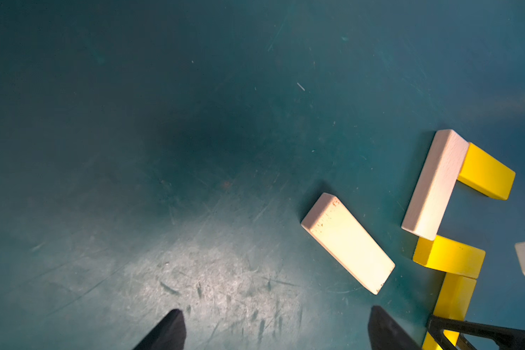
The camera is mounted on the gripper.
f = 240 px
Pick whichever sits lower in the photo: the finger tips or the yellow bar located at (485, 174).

the finger tips

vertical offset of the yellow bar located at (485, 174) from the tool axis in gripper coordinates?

2.2 centimeters down

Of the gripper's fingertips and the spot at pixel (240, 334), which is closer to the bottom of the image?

the spot at pixel (240, 334)

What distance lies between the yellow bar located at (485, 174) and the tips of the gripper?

about 23.6 centimeters

